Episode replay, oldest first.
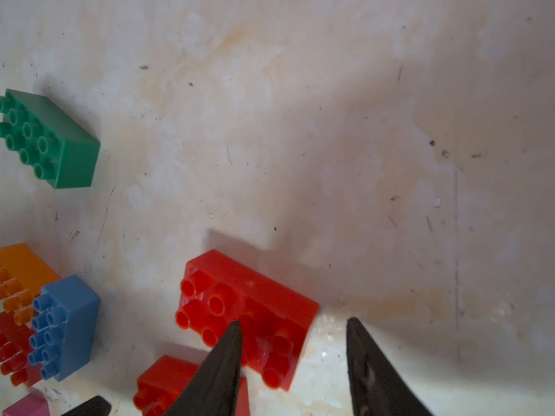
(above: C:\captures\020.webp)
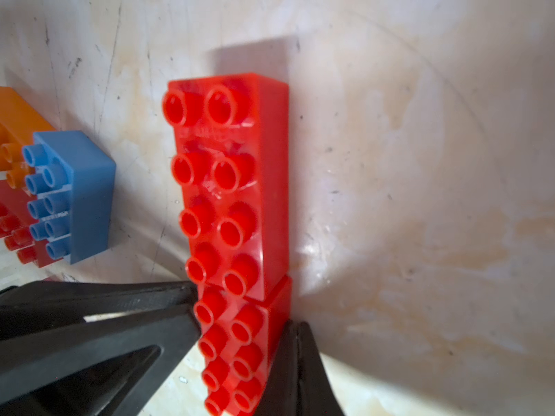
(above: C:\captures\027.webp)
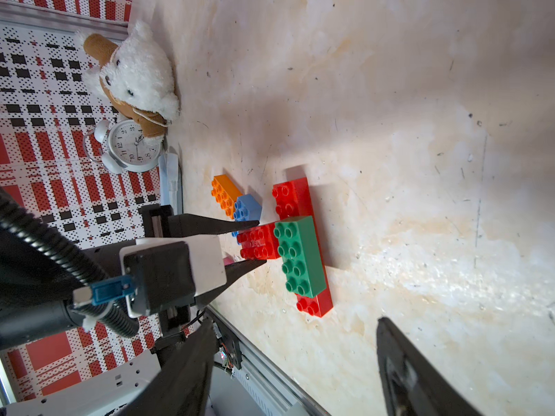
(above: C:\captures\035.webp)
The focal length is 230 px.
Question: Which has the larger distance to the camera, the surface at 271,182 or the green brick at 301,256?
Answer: The surface at 271,182.

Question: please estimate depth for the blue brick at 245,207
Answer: About 0.303 meters.

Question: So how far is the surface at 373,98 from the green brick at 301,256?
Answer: About 0.129 meters.

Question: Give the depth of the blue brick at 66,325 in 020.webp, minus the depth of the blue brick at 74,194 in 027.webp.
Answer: 0.046 meters.

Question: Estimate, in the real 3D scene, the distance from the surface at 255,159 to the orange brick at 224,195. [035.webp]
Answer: About 0.077 meters.

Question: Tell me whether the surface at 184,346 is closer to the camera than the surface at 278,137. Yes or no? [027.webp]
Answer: No.

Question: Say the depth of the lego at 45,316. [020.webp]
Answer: About 0.177 meters.

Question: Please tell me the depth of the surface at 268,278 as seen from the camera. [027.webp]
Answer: About 0.081 meters.

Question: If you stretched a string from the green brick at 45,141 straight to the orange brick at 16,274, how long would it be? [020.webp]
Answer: About 0.114 meters.

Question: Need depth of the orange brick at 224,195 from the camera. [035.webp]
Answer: About 0.340 meters.

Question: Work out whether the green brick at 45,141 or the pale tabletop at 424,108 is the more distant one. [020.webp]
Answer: The green brick.

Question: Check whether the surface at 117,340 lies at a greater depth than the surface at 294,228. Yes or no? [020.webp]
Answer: Yes.

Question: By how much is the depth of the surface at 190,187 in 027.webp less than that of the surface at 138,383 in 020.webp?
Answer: 0.062 meters.

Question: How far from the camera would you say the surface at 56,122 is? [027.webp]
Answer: About 0.147 meters.

